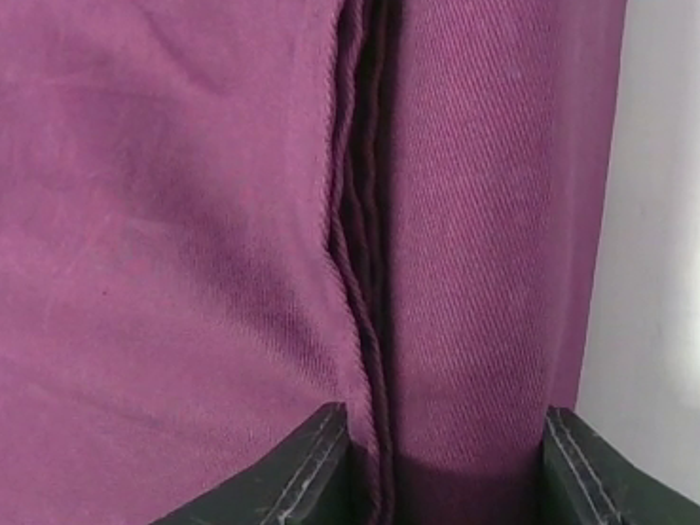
If I'm looking through this camera, how far away is the spot at x=528, y=450?
Answer:
Estimated at 117 millimeters.
From the camera, how far is the spot at x=177, y=173?
Answer:
Depth: 214 millimeters.
Let me know whether the spot at x=452, y=290 is farther from the camera than 50 millimeters. Write 1 for yes and 0 for no.
Answer:
1
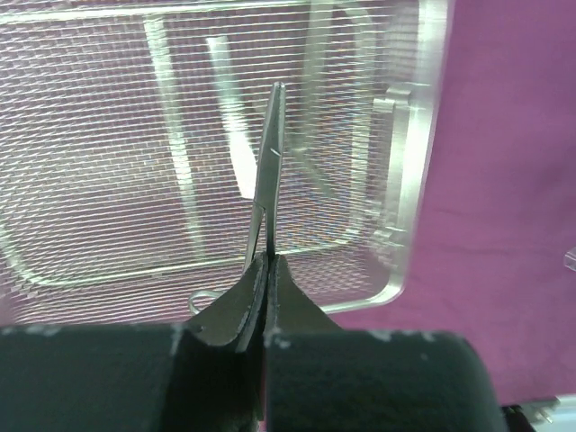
If I'm looking through this camera, how far away is the spot at x=277, y=317?
Answer:
Estimated at 82 millimeters.
From the camera, how far is the spot at x=236, y=301?
Answer:
Depth: 92 millimeters.
Let me know whether the spot at x=319, y=145 is farther from the camera than 200 millimeters. Write 1 for yes and 0 for no.
Answer:
1
